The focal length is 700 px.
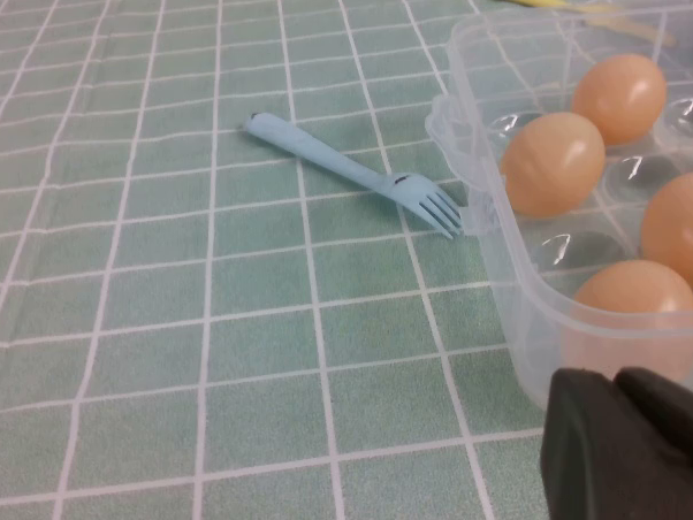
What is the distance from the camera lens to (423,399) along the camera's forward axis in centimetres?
26.7

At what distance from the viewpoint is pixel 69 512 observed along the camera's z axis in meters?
0.244

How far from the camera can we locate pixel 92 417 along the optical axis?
275mm

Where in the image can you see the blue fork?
(357,174)

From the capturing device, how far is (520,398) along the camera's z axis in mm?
263

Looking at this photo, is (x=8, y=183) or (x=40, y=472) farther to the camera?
(x=8, y=183)

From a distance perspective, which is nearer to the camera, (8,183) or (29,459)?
(29,459)

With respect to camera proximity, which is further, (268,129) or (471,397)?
(268,129)

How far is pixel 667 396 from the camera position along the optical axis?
0.101m

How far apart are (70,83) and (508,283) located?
38.3cm

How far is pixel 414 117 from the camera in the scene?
1.421 feet

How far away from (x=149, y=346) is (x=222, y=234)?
0.079m

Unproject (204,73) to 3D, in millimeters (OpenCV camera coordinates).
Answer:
(-101, -133, 503)

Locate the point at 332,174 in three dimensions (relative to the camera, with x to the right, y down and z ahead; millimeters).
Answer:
(-8, -48, 389)

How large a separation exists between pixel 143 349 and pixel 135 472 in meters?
0.061

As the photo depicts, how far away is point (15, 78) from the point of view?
1.702 ft

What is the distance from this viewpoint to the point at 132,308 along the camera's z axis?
320mm

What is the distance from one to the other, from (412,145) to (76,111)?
230 mm
